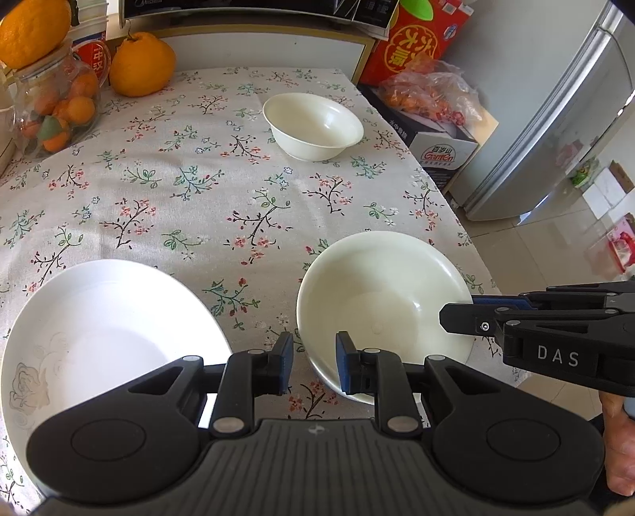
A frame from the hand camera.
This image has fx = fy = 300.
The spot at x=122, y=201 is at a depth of 22.8 cm.
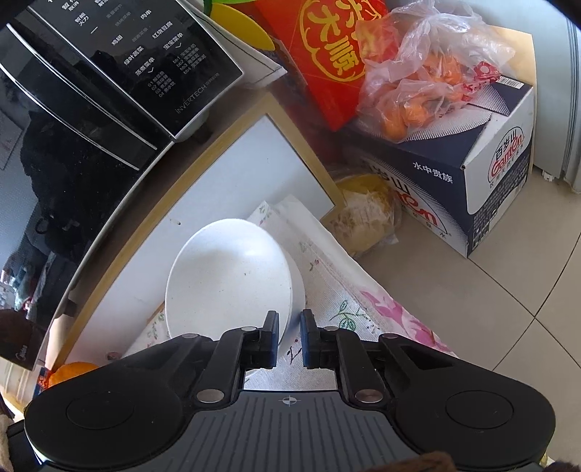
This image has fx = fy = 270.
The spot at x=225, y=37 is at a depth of 18.4 cm.
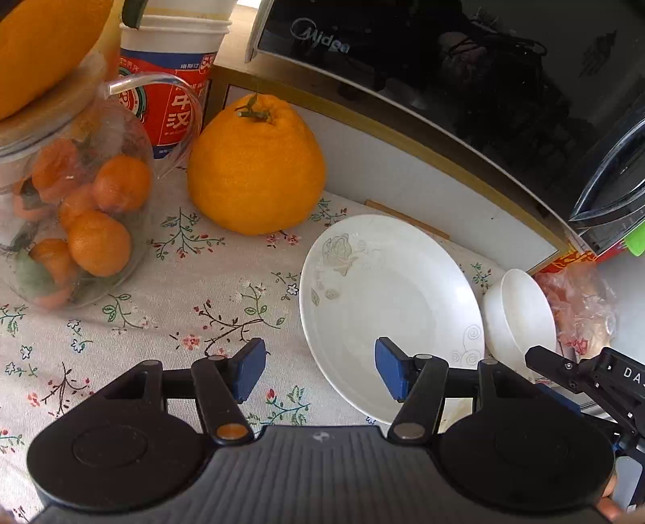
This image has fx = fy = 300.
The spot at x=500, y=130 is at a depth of 18.2 cm.
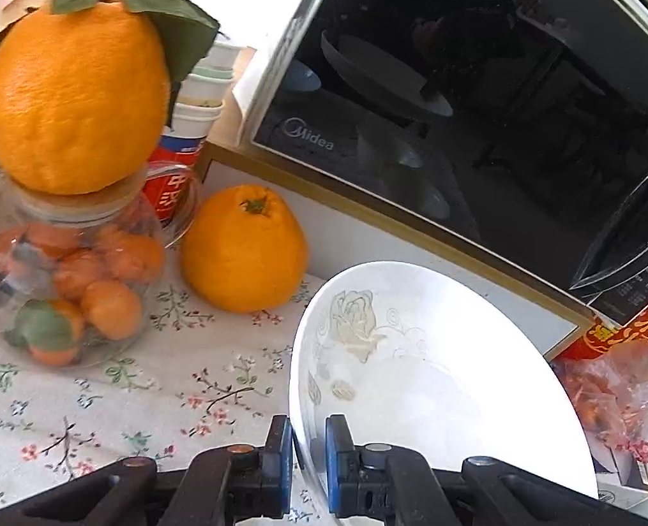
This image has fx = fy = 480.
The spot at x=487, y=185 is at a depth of 36.6 cm.
